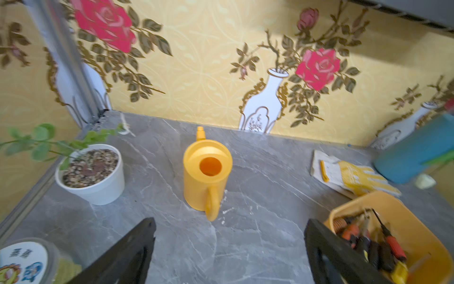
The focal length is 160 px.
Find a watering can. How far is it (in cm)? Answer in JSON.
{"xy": [207, 177], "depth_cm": 27.1}
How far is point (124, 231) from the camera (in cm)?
29.0
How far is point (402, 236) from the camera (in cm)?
38.1
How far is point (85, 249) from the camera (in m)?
0.263
